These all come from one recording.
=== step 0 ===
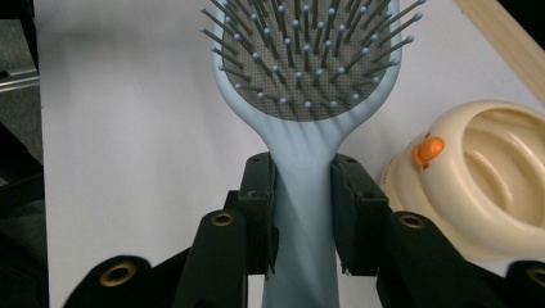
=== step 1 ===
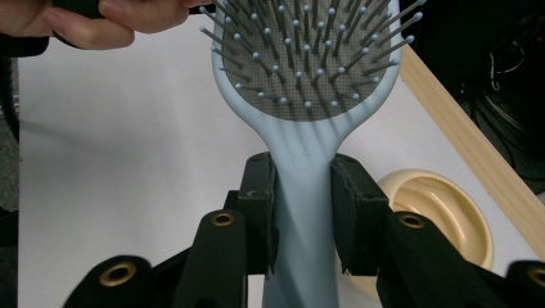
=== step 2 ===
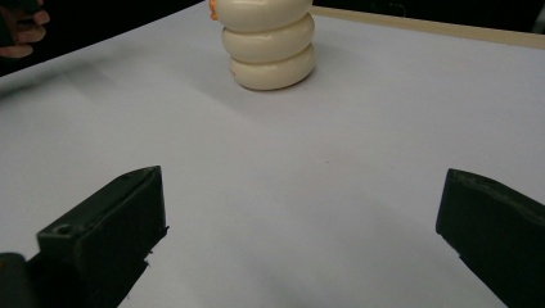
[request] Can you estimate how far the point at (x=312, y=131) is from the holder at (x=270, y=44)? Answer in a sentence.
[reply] The Euclidean distance from the holder at (x=270, y=44) to the point at (x=312, y=131) measures 3.9 in.
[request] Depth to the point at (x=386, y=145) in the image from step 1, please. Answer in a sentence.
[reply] The distance from the camera to the point at (x=386, y=145) in the image from step 1 is 14.4 in.
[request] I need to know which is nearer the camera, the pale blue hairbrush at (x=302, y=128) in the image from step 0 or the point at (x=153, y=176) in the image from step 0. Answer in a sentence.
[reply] In the depth comparison of the pale blue hairbrush at (x=302, y=128) in the image from step 0 and the point at (x=153, y=176) in the image from step 0, the closer one is the pale blue hairbrush at (x=302, y=128) in the image from step 0.
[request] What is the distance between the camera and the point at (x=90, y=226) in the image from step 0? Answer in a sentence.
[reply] From the look of it, the point at (x=90, y=226) in the image from step 0 is 9.0 in from the camera.
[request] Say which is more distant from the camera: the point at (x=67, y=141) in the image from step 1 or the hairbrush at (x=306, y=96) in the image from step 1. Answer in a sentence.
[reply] Of the point at (x=67, y=141) in the image from step 1 and the hairbrush at (x=306, y=96) in the image from step 1, the more distant from the viewpoint is the point at (x=67, y=141) in the image from step 1.
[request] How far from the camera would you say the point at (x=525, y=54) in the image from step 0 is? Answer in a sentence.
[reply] The point at (x=525, y=54) in the image from step 0 lies at roughly 14.4 in from the camera.
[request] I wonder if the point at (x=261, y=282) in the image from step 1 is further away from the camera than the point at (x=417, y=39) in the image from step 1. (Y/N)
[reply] N
